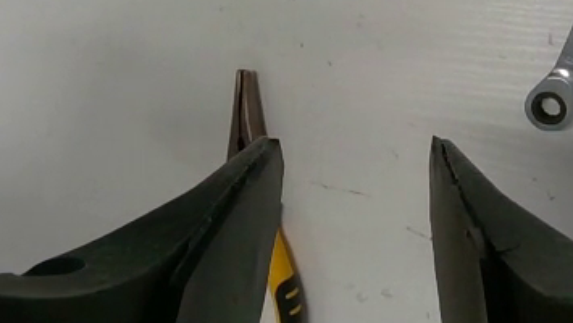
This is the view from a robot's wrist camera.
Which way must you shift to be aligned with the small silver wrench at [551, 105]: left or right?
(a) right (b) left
(a) right
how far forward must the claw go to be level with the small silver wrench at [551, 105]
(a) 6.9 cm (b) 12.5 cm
(a) 6.9 cm
